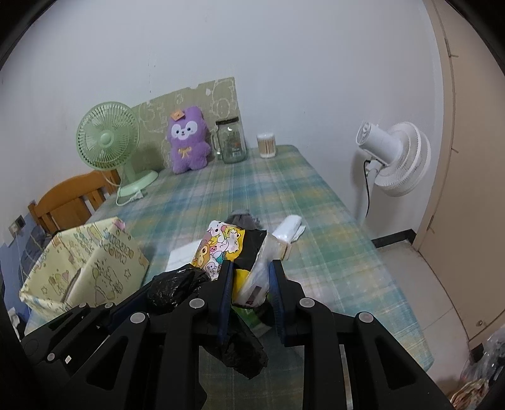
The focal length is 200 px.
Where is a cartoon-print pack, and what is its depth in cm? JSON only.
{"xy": [221, 242], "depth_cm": 14.7}
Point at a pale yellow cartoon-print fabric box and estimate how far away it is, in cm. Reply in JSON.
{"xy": [95, 264], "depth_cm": 16.3}
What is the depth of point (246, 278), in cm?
11.3
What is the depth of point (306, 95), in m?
0.571
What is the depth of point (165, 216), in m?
0.397
